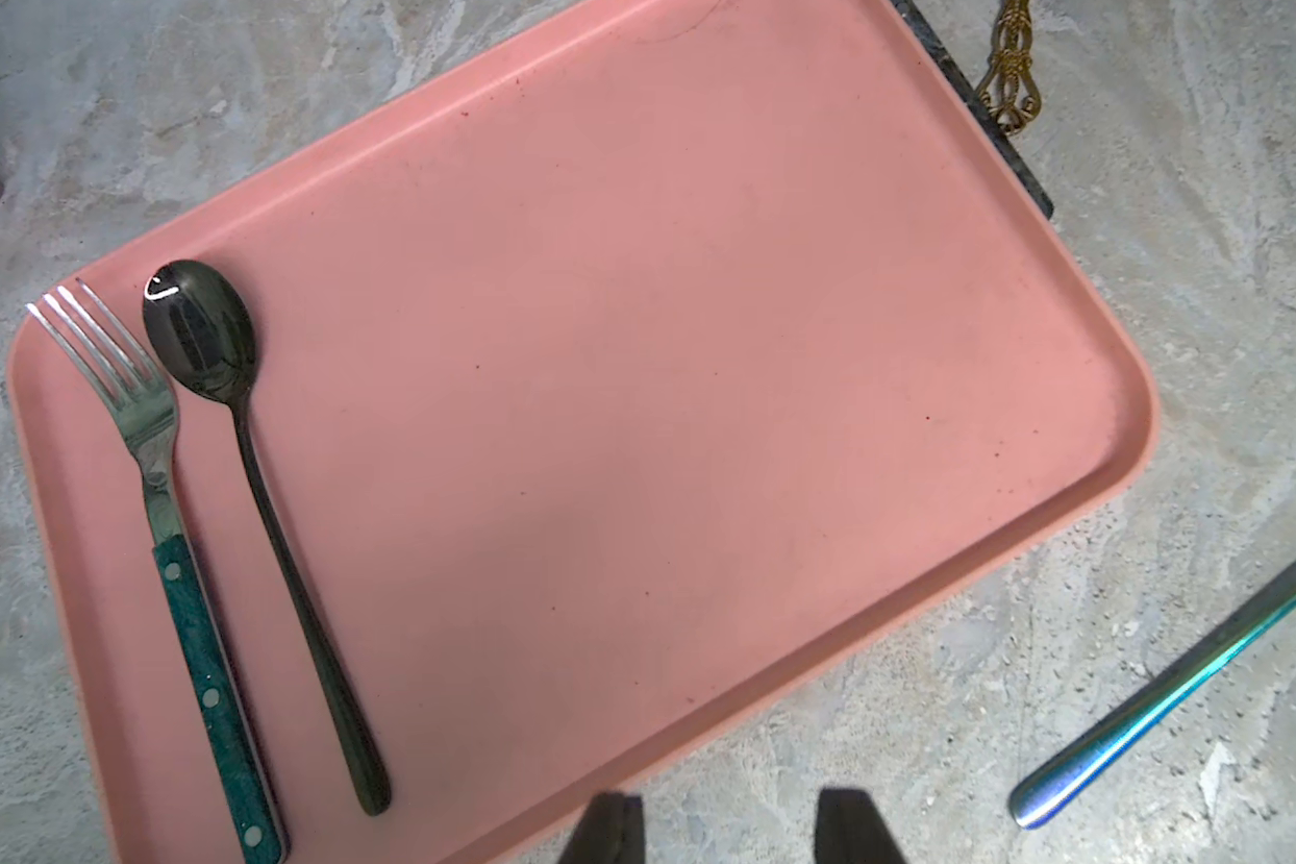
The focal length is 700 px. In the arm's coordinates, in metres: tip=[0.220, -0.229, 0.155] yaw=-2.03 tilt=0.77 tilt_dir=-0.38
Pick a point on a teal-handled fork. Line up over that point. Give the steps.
Teal-handled fork: at (182, 571)
Going straight down, the gripper lands at: (765, 716)
Gap right in the picture ~ -0.211 m
Gap up in the picture ~ 0.046 m
Picture right, in the arm's axes = (cos(yaw), sin(yaw)) = (cos(-2.03), sin(-2.03)) = (-0.443, -0.896)
Picture up, in the arm's axes = (-sin(yaw), cos(yaw)) = (0.896, -0.443)
Move = gap right * picture right + gap up * picture up = -0.211 * (-0.443, -0.896) + 0.046 * (0.896, -0.443) = (0.135, 0.169) m
Goal = tip + move = (0.220, -0.229) + (0.135, 0.169) = (0.355, -0.060) m
Length of the move = sqrt(0.135**2 + 0.169**2) = 0.216 m
Lined up already (within 0.02 m)? 0.216 >= 0.02, so no
